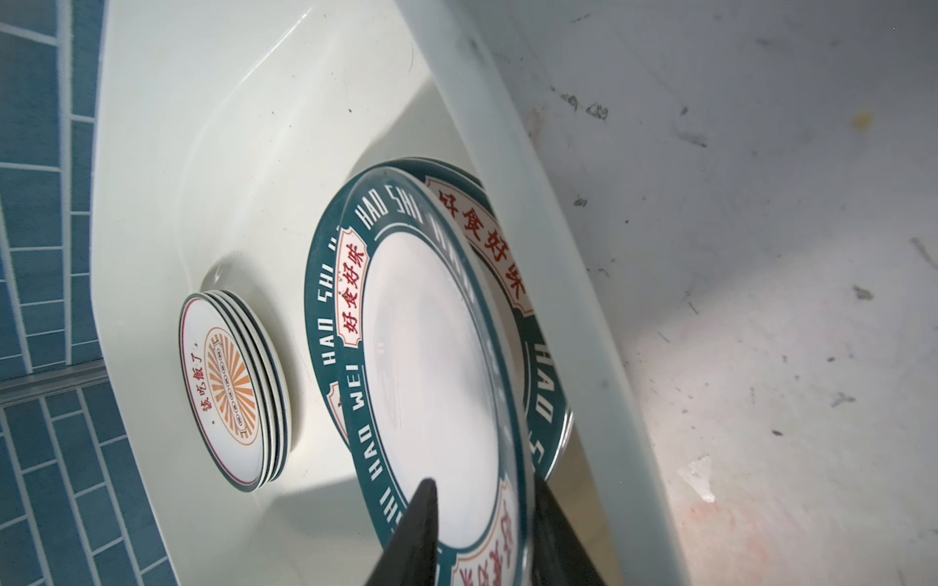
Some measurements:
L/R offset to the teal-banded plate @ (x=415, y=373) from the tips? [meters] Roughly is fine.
Roughly 0.03 metres to the left.
